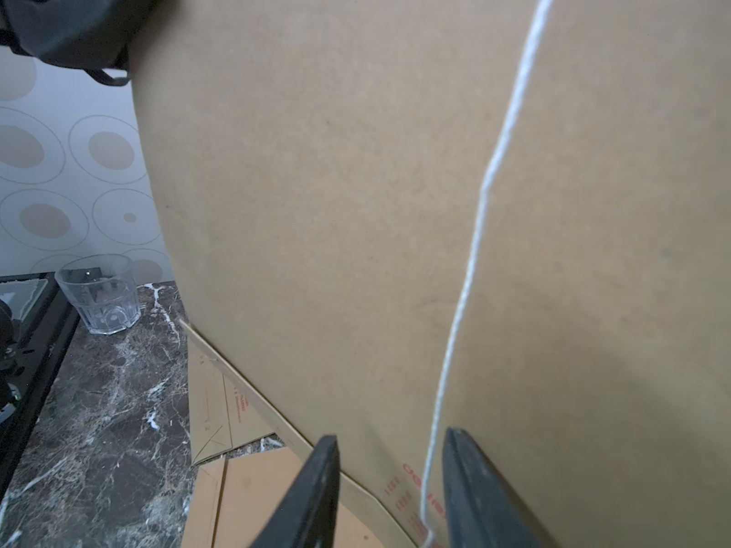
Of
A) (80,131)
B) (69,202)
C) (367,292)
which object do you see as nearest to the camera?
(367,292)

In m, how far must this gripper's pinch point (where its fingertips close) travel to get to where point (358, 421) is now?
0.032

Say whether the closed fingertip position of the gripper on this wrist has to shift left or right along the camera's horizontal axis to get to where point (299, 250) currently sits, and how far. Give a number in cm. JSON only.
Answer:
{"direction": "left", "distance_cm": 3.2}

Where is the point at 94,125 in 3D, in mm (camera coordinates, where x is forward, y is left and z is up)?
(526, 425, 219)

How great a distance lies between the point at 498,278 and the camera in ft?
0.216

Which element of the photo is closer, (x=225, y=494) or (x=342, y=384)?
(x=342, y=384)

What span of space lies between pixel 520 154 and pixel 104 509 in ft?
1.457

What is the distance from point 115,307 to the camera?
494mm

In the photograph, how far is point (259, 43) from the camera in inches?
3.26

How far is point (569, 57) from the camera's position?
0.045 m

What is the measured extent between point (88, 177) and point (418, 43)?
69.3cm

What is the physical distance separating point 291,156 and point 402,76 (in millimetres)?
41

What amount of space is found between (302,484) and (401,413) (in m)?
0.042

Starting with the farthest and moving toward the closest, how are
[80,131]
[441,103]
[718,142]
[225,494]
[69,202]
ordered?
[69,202] → [80,131] → [225,494] → [441,103] → [718,142]

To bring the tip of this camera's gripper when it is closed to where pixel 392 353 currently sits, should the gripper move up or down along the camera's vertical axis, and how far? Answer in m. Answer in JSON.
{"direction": "up", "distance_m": 0.026}

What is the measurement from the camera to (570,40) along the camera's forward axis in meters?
0.045

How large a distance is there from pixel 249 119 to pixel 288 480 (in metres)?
0.357

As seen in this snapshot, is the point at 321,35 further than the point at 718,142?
Yes

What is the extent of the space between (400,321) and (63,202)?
70.9 centimetres

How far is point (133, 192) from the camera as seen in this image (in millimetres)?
589

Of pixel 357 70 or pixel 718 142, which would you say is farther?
pixel 357 70

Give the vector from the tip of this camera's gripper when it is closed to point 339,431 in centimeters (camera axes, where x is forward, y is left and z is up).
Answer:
(4.3, 2.0, -1.5)

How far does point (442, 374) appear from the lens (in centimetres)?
8.6

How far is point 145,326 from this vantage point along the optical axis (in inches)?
20.52

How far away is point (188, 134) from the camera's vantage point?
0.116m

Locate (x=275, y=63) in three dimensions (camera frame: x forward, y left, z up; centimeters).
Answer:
(8.2, 2.3, 5.1)

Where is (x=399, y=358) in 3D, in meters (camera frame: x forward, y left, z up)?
(0.096, -0.011, -0.025)
